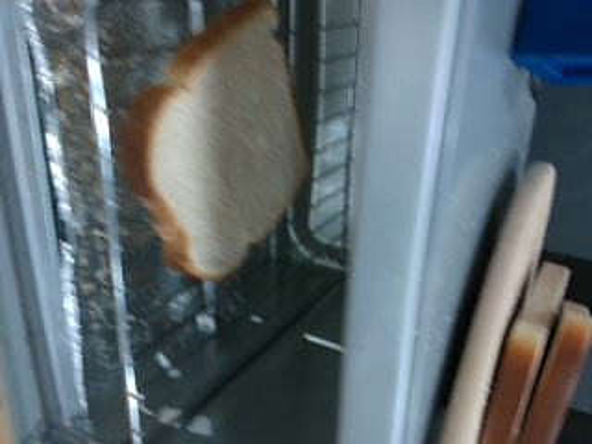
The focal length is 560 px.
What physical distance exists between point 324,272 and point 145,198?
0.239 metres

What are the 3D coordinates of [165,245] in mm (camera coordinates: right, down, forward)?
(-57, 10, 232)

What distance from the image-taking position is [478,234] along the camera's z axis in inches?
9.77

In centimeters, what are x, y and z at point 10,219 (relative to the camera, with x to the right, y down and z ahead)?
(-12.5, 0.0, 24.1)

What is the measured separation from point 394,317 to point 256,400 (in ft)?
0.443

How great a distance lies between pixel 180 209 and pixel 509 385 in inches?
6.04

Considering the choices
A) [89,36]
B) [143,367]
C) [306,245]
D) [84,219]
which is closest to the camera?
[89,36]

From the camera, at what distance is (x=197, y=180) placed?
0.227m

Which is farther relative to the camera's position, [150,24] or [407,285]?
[150,24]

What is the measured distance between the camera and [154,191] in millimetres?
209

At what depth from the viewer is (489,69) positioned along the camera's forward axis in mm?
197

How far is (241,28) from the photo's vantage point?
231 millimetres

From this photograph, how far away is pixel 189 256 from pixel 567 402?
170 mm

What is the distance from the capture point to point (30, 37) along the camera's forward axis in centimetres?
21.4

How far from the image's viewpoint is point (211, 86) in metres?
0.221

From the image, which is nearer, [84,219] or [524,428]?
[524,428]

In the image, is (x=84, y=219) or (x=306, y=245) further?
(x=306, y=245)

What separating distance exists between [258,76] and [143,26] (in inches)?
3.21

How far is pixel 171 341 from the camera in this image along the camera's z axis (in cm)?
34.9

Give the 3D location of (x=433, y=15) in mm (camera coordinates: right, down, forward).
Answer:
(36, -57, 158)

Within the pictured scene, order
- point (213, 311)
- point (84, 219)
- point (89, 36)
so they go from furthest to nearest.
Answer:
point (213, 311) > point (84, 219) > point (89, 36)

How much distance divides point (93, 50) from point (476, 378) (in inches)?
7.49

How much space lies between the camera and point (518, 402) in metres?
0.237
